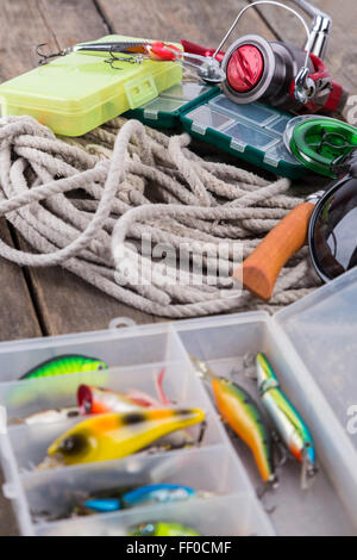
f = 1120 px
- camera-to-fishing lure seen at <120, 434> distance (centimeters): 56.5
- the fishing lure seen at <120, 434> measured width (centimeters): 2.2
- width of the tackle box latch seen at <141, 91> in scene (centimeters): 2.3
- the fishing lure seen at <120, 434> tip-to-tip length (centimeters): 8.1
